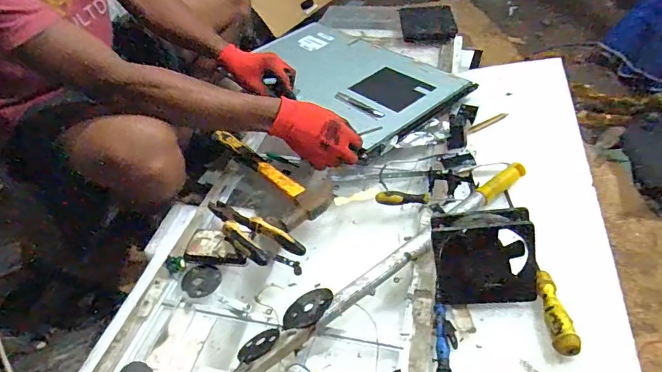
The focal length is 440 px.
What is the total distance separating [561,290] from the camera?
570 millimetres

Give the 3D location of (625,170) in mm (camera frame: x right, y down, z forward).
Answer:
(774, -42, 1152)

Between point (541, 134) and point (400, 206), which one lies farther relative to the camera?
point (541, 134)

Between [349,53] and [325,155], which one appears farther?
[349,53]

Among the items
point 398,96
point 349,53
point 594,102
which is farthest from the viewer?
point 594,102

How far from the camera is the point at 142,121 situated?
0.662 metres

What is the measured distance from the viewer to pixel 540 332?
0.528 meters

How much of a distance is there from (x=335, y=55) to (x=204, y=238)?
62.1cm

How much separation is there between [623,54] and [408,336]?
1.421 metres

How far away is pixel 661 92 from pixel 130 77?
1.506m

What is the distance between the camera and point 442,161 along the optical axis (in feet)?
2.597

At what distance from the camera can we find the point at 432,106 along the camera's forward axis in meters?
0.883

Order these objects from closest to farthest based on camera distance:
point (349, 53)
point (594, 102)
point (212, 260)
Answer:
point (212, 260) → point (349, 53) → point (594, 102)

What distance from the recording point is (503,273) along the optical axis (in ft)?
1.846

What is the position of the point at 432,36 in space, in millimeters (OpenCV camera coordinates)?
(271, -398, 1166)

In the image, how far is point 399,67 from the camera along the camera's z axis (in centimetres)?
101.3

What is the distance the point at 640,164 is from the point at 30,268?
160.3 centimetres

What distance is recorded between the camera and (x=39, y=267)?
1.092 m

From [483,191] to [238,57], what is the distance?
57.0 cm

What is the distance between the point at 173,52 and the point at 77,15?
10.48 inches

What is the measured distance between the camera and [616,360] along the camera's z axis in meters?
0.488

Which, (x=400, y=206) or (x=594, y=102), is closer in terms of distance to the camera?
(x=400, y=206)

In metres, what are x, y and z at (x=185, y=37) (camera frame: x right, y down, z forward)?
(-0.380, -0.387, 1.146)
